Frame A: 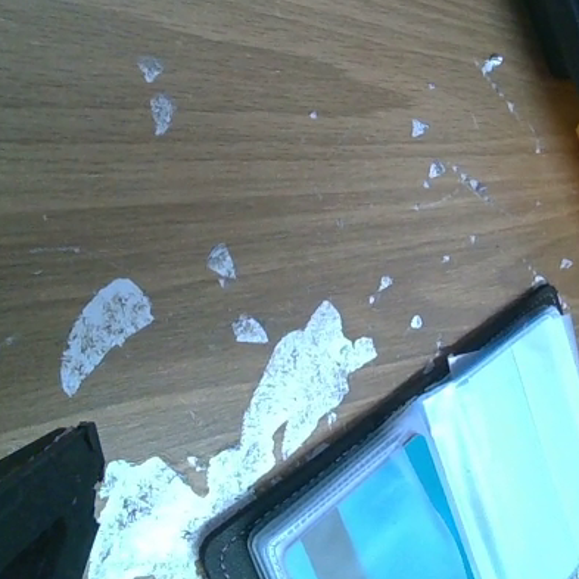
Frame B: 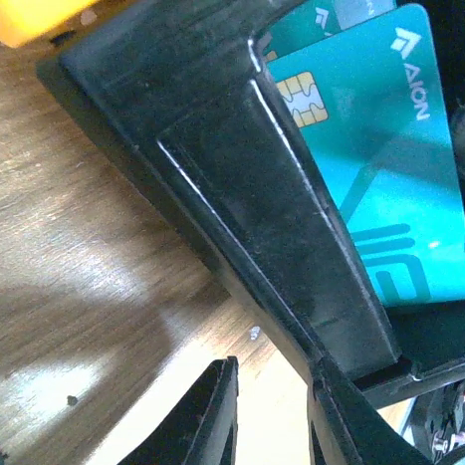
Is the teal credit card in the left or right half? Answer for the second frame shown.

right

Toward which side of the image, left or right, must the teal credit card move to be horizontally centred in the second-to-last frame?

left

